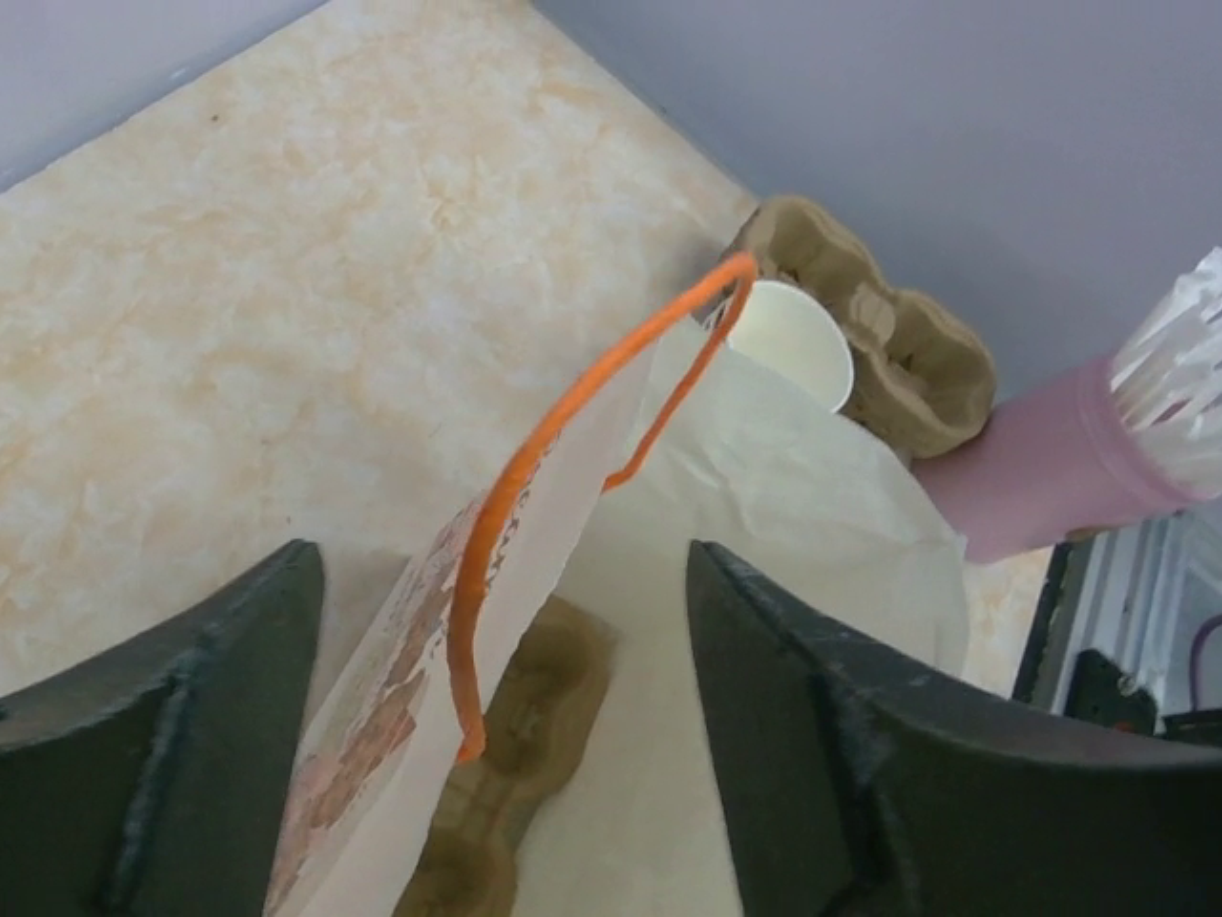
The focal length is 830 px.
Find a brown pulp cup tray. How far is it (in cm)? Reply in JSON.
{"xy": [925, 363], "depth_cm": 61.1}
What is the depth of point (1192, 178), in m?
0.579
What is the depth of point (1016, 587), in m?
0.629
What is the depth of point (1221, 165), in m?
0.566
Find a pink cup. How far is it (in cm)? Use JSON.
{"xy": [1053, 476], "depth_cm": 53.2}
